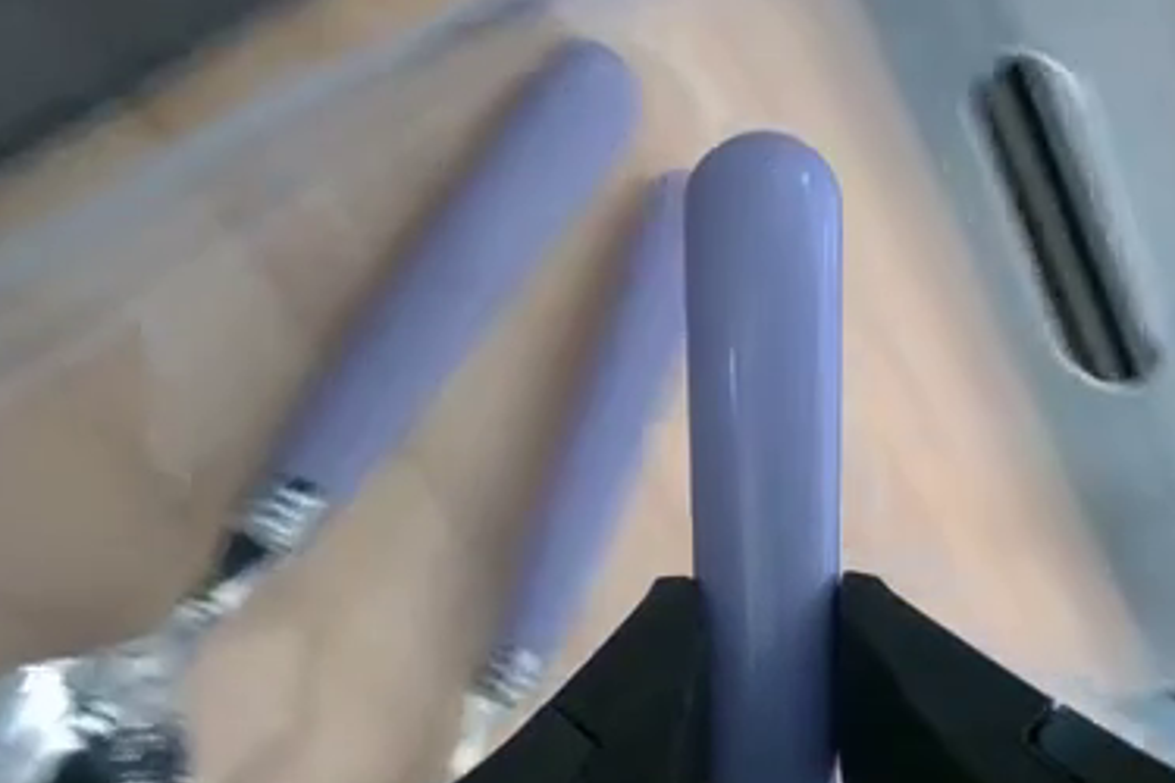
<question>Could you tell me whether the handle at 543,167 would fit into a gap 0.032 m wide? True or false?</question>
<answer>true</answer>
<question>the depth at the smooth lilac-handled utensil at 766,186? Round it.</question>
<answer>0.09 m</answer>
<question>I want to know how far the lavender-handled utensil at 54,750 is from the handle at 543,167. Round it.</question>
<answer>0.11 m</answer>
<question>Please identify which of the lavender-handled utensil at 54,750 and the handle at 543,167 is nearest the camera.</question>
<answer>the lavender-handled utensil</answer>
